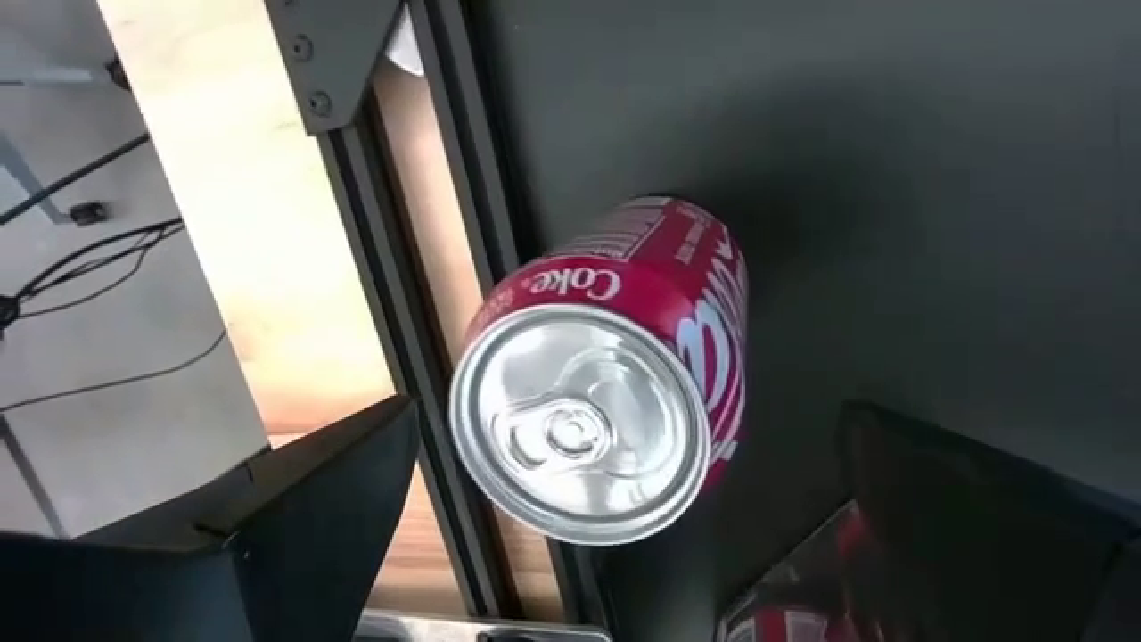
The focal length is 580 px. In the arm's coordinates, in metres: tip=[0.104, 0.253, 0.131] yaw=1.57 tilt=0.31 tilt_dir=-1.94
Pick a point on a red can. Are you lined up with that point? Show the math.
Red can: pixel (596, 411)
Going straight down, the gripper lands at: (628, 426)
Offset right in the image ≈ -0.006 m
Offset up in the image ≈ 0.004 m
Image right, in the arm's axes = (cos(yaw), sin(yaw)) = (cos(1.57), sin(1.57)) = (0.001, 1.000)
Image up, in the arm's axes = (-sin(yaw), cos(yaw)) = (-1.000, 0.001)
Move = offset right × image right + offset up × image up = -0.006 × (0.001, 1.000) + 0.004 × (-1.000, 0.001) = (-0.004, -0.006) m
New position = tip + move = (0.104, 0.253) + (-0.004, -0.006) = (0.100, 0.247) m
Distance to move = √((-0.004)² + (-0.006)²) = 0.007 m
Lined up (within 0.02 m)? 0.007 < 0.02, so yes
